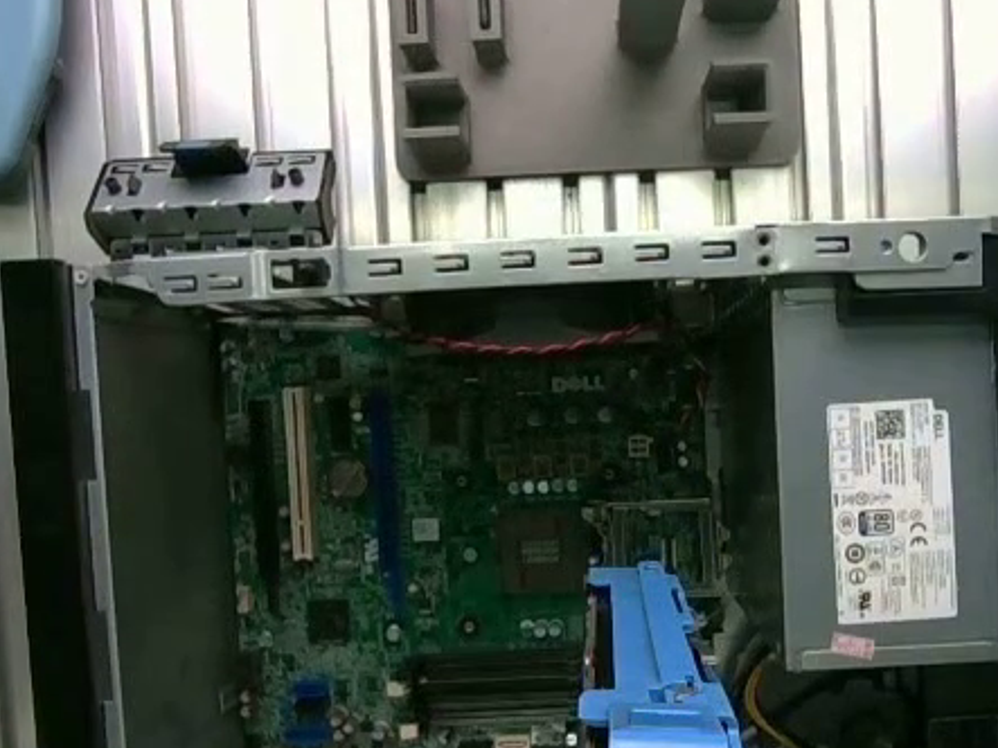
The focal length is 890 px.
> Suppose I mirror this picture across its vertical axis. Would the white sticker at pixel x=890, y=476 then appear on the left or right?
left
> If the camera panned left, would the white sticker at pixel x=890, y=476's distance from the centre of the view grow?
yes
